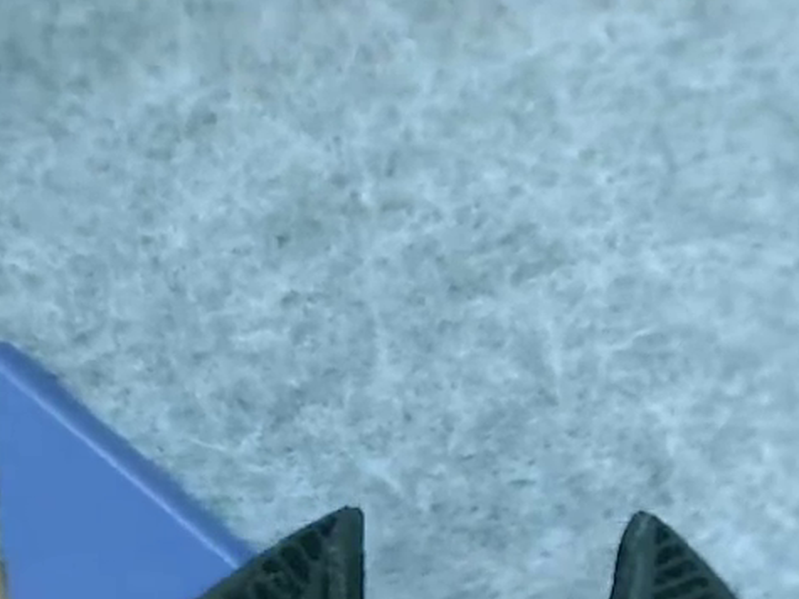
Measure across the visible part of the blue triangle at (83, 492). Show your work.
True size ≈ 3.0 cm
Endpoints: (7, 582), (126, 443)
Size in pixels = √((126 - 7)² + (582 - 443)²) = 183 px
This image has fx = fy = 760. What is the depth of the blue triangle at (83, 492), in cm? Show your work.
Depth = focal length · true size / size in pixels = 760 · 3.0 / 183 = 12.5 cm
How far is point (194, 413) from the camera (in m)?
0.132
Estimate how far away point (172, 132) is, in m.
0.126
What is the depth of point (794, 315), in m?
0.125
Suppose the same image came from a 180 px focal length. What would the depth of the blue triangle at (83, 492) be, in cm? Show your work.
Depth = focal length · true size / size in pixels = 180 · 3.0 / 183 = 3.0 cm
